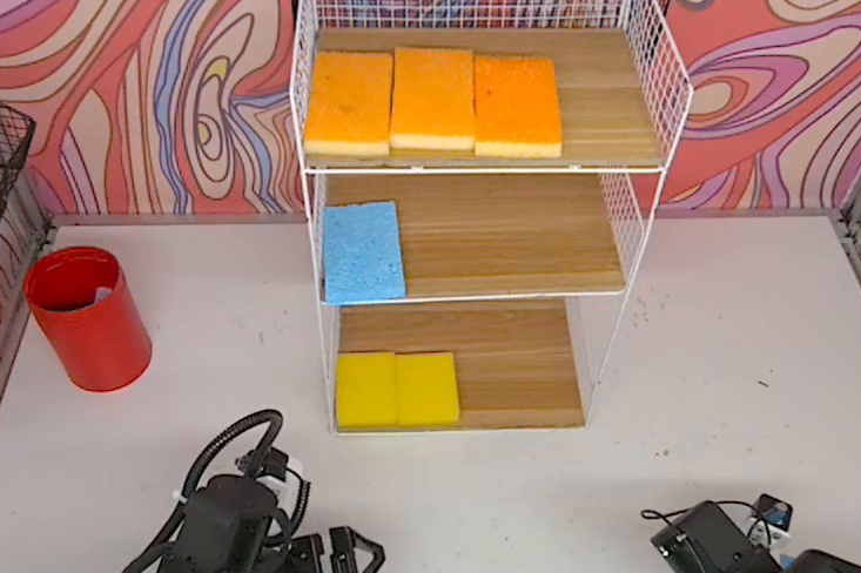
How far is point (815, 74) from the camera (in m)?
1.122
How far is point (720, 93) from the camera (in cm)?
113.9
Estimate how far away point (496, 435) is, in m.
1.016
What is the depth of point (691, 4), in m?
1.046
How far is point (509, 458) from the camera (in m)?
0.994
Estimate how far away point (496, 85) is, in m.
0.735
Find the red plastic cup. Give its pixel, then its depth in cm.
(102, 343), 103.2 cm
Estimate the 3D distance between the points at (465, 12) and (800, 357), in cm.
60.9
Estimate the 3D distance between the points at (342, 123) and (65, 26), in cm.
53.3
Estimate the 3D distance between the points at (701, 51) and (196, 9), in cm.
63.1
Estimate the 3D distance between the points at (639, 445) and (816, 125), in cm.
53.8
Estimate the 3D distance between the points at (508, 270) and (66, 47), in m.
0.633
